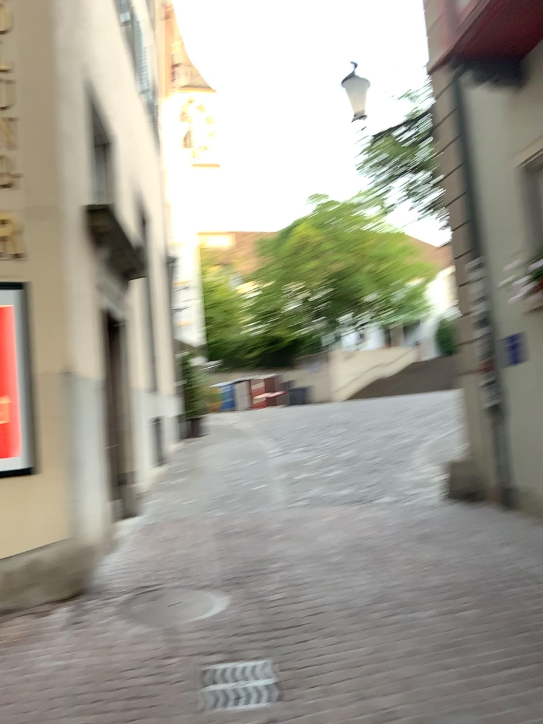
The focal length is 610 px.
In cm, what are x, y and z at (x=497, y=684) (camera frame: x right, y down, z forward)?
(108, 155, 290)

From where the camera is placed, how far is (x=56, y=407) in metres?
4.72

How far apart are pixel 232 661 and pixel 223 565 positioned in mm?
1557

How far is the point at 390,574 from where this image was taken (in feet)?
14.7

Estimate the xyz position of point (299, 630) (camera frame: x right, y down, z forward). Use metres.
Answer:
(0.17, 1.66, 3.73)

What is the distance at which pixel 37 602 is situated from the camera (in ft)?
14.2

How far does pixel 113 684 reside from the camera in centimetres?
319

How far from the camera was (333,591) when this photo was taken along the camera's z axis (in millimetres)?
4273

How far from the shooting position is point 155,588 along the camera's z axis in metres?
4.54

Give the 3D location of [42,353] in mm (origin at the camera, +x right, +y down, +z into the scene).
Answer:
(-1785, -49, 4707)

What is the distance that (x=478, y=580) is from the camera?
4219 millimetres

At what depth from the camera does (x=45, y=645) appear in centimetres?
370

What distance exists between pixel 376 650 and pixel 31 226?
3.91 meters

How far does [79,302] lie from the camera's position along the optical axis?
482 centimetres
